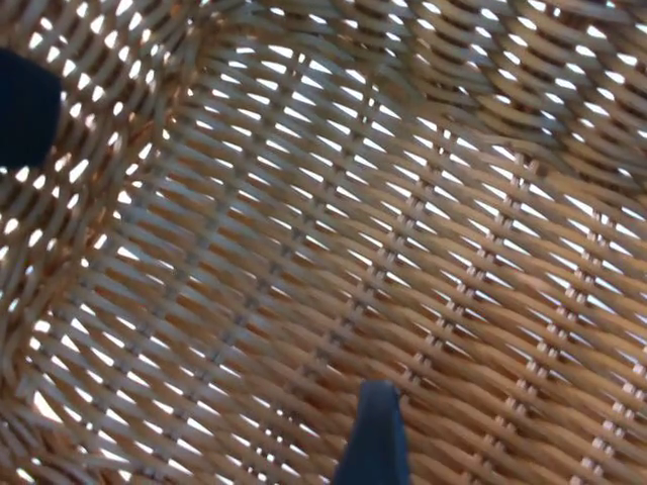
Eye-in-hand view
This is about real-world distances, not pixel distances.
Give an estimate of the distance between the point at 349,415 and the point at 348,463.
approx. 132 mm

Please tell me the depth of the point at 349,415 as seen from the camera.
approx. 217 mm

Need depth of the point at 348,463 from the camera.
approx. 88 mm

